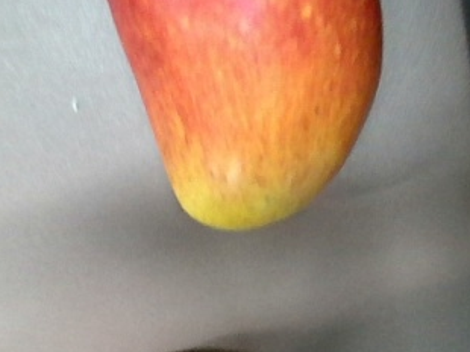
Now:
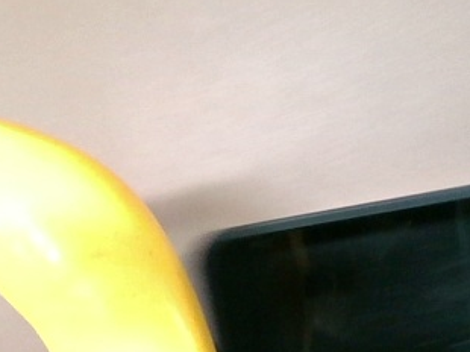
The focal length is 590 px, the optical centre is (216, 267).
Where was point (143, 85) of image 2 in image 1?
out of view
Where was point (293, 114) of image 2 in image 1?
out of view
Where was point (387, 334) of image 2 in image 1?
out of view
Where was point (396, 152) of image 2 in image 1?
out of view
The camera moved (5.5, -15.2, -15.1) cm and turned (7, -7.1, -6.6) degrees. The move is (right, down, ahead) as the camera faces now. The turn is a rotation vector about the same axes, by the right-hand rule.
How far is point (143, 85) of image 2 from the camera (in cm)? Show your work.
Match in image 1: out of view, so can't triangulate
Depth ≈ 29.5 cm
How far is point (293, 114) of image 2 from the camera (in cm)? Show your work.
Match in image 1: out of view, so can't triangulate
Depth ≈ 28.4 cm
